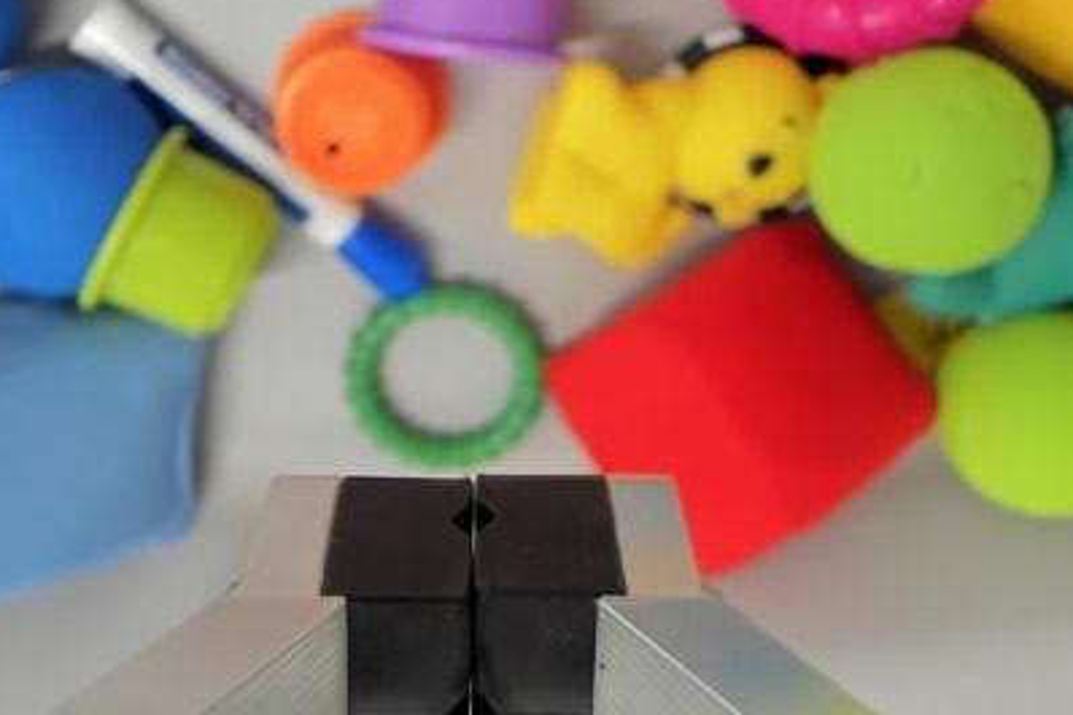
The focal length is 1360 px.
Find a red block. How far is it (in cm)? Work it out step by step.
Position in the image: (756, 384)
Opposite edges: (672, 288), (824, 517)
Apparent span = √((824 − 672)² + (517 − 288)²) = 275 px
Real span ≈ 7.3 cm
Distance = focal length × real span / apparent span = 1360 × 7.3 / 275 = 36.1 cm
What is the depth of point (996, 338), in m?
0.386
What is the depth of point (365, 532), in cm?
10.7
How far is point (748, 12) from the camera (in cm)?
37.6
